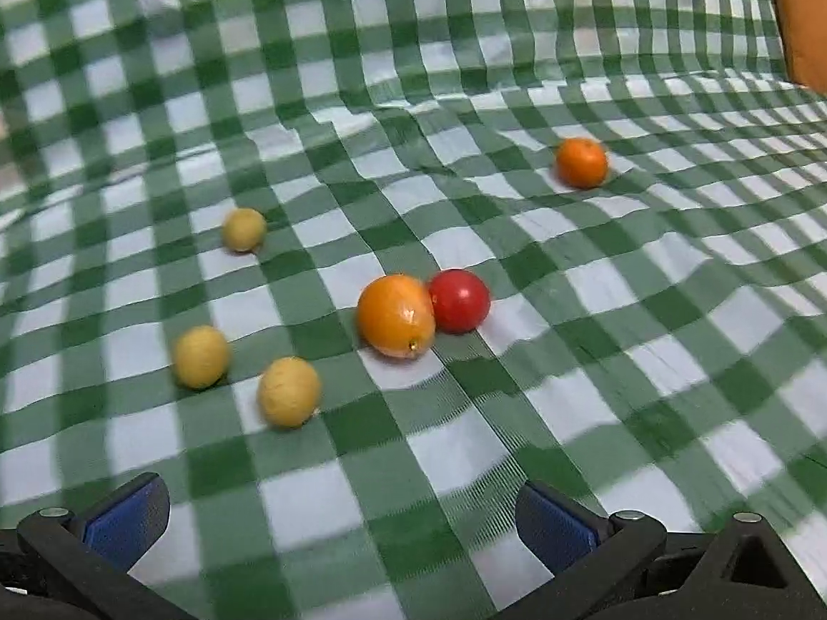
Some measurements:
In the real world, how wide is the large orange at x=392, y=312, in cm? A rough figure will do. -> 3 centimetres
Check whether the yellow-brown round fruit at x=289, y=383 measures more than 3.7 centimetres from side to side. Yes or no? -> no
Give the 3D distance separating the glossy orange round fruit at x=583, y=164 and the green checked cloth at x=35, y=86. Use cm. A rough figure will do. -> 45 centimetres
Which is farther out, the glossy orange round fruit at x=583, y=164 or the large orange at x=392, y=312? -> the glossy orange round fruit
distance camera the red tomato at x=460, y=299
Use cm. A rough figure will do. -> 24 centimetres
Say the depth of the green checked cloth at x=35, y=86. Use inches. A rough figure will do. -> 15 inches
